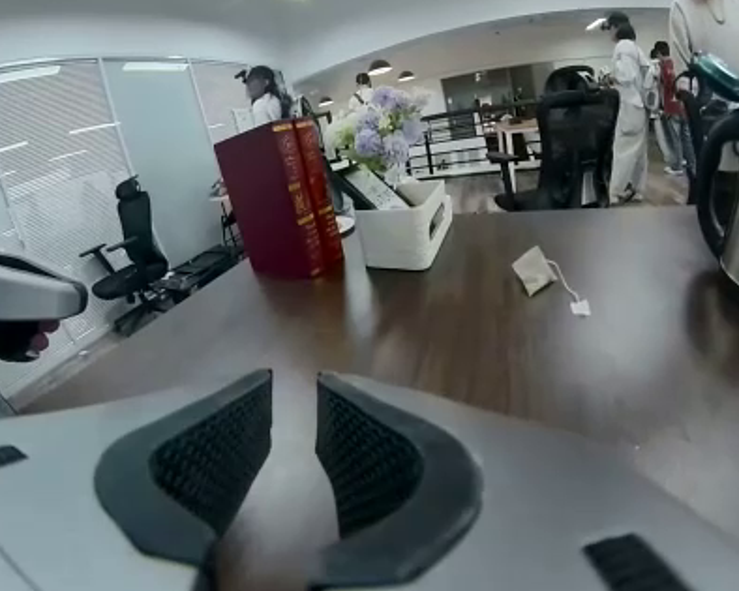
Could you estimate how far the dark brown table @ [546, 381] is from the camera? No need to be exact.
25 cm

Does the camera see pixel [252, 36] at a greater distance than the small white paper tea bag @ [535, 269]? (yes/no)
yes

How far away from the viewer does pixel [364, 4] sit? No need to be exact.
270 cm

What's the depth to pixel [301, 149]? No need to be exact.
41 cm

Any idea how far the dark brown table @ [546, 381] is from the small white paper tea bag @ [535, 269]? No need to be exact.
17 cm

